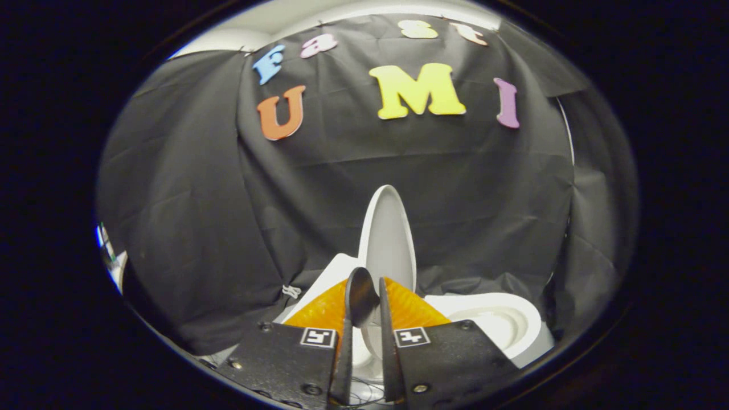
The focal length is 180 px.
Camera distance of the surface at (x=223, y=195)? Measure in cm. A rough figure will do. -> 86cm
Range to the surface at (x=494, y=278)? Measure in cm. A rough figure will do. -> 91cm
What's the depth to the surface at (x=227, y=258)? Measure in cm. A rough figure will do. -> 90cm
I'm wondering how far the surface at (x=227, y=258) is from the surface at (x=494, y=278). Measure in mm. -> 1774mm
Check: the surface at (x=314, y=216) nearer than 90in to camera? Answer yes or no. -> Yes
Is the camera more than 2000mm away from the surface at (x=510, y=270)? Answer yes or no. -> No
